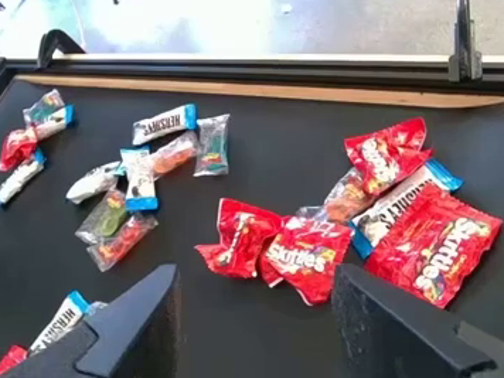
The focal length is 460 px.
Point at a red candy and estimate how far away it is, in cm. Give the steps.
Position in the image: (426, 255)
Edges: (398, 220), (471, 270)
Size in pixels = sqrt((471 - 398)^2 + (270 - 220)^2) = 88 px
Actual size: about 6.5 cm
Distance from the camera = focal length * actual size / size in pixels = 460 * 6.5 / 88 = 34.0 cm
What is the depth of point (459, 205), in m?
0.332
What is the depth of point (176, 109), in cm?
53.1
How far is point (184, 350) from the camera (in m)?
0.399
